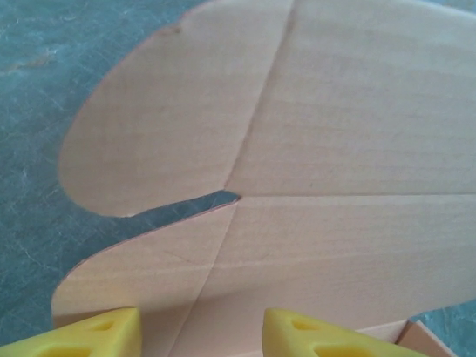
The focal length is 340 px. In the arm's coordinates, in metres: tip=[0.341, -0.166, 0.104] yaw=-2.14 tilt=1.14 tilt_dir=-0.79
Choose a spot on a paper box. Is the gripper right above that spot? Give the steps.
Paper box: at (322, 104)
Where the gripper would land: (168, 345)
Gap right in the picture ~ -0.001 m
Gap up in the picture ~ 0.027 m
Picture right, in the arm's axes = (cos(yaw), sin(yaw)) = (cos(-2.14), sin(-2.14)) = (-0.539, -0.842)
Picture up, in the arm's axes = (-sin(yaw), cos(yaw)) = (0.842, -0.539)
Move = gap right * picture right + gap up * picture up = -0.001 * (-0.539, -0.842) + 0.027 * (0.842, -0.539) = (0.023, -0.014) m
New position = tip + move = (0.341, -0.166) + (0.023, -0.014) = (0.364, -0.180) m
Length of the move = sqrt(0.023**2 + (-0.014)**2) = 0.027 m
Lined up (within 0.02 m)? 0.027 >= 0.02, so no
